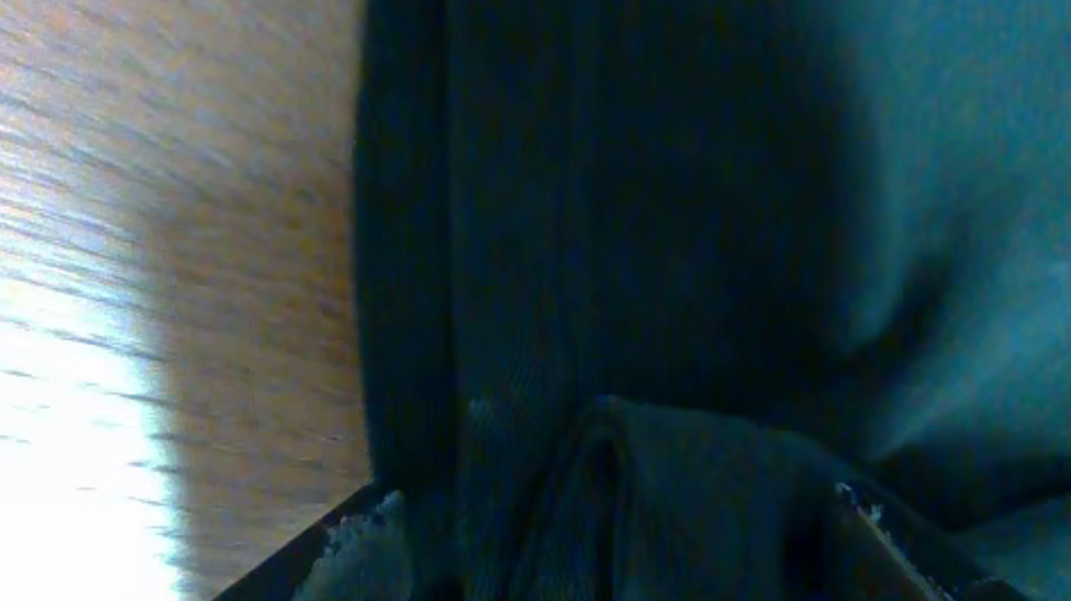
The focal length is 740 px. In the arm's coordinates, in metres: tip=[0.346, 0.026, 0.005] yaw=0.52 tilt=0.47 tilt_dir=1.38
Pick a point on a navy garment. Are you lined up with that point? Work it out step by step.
Navy garment: at (847, 148)
Where the gripper would land: (597, 499)
Error right in the image ≈ 0.043 m
Error up in the image ≈ 0.049 m
Image right, in the arm's axes = (cos(yaw), sin(yaw)) = (cos(0.52), sin(0.52)) = (0.868, 0.497)
Image up, in the arm's axes = (-sin(yaw), cos(yaw)) = (-0.497, 0.868)
Move = error right × image right + error up × image up = 0.043 × (0.868, 0.497) + 0.049 × (-0.497, 0.868) = (0.013, 0.064) m
Goal = tip + move = (0.346, 0.026) + (0.013, 0.064) = (0.359, 0.090) m
Distance to move = √(0.013² + 0.064²) = 0.065 m
Lined up (within 0.02 m)? 0.065 ≥ 0.02, so no
